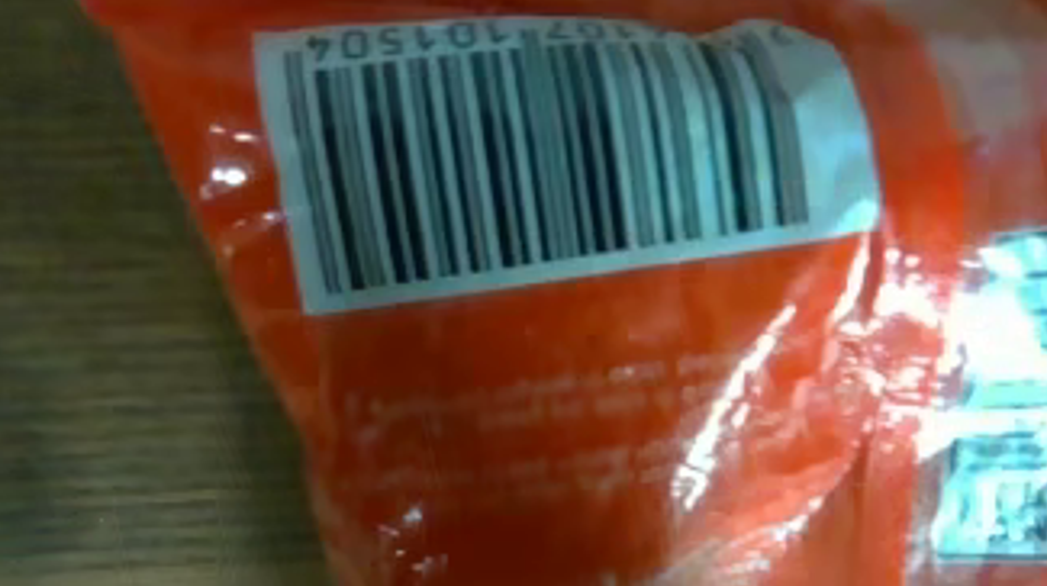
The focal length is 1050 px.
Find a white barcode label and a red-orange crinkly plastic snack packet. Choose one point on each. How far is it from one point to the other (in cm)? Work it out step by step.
White barcode label: pixel (513, 149), depth ≈ 7.4 cm
Red-orange crinkly plastic snack packet: pixel (736, 236), depth ≈ 7.8 cm
Offset in the image plane ≈ 1.7 cm
Depth offset = 7.8 − 7.4 = 0.4 cm
Distance = √(offset in the image plane² + depth offset²) = √(1.7² + 0.4²) = 1.7 cm
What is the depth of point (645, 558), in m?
0.09
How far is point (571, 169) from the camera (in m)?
0.07
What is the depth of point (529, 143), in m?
0.07
